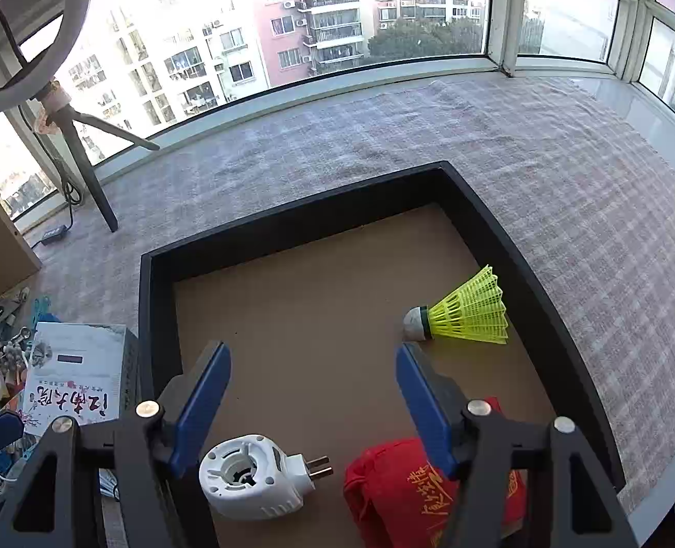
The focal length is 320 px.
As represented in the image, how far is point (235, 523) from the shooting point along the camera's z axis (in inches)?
6.92

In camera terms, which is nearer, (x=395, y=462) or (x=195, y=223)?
(x=395, y=462)

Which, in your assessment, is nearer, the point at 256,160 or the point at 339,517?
the point at 339,517

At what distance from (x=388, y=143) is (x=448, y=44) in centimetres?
33.6

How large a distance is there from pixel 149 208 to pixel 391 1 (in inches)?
20.22

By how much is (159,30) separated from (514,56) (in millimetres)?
671

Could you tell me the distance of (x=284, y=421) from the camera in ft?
0.724

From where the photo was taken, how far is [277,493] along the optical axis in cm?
14.9

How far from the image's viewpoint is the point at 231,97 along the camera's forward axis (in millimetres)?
439

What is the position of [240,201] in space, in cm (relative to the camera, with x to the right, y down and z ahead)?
(-11.2, -8.4, 35.1)

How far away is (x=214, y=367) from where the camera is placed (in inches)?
3.72

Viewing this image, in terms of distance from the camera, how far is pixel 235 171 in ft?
1.256

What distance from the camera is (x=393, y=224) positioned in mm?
311

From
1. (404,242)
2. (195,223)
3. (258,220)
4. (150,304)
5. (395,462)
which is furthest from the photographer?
(195,223)

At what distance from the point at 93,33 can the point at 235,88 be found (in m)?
0.264

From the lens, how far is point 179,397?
0.077 m

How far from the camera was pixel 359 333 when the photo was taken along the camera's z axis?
256 millimetres

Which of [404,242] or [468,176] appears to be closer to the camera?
[404,242]

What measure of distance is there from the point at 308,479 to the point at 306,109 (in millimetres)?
481

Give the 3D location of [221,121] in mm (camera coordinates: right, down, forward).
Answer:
(-181, -242, 436)

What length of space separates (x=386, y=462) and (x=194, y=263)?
23.8 centimetres

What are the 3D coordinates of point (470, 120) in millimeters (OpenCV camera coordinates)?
(206, -228, 410)

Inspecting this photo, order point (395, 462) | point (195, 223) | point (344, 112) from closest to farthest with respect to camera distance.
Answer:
point (395, 462) < point (195, 223) < point (344, 112)
